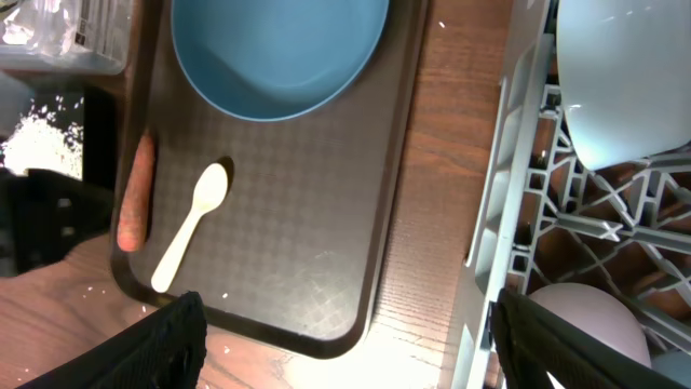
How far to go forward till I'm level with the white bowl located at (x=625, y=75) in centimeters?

I'd say 10.9 centimeters.

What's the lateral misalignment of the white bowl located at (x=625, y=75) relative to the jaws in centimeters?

Maybe 14.0 centimeters right.

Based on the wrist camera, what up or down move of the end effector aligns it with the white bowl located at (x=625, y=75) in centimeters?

I'd say 5.3 centimeters up.

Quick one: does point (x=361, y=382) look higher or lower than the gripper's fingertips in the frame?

Point (x=361, y=382) is lower in the frame.

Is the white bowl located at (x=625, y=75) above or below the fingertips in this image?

The white bowl located at (x=625, y=75) appears above the fingertips in the image.

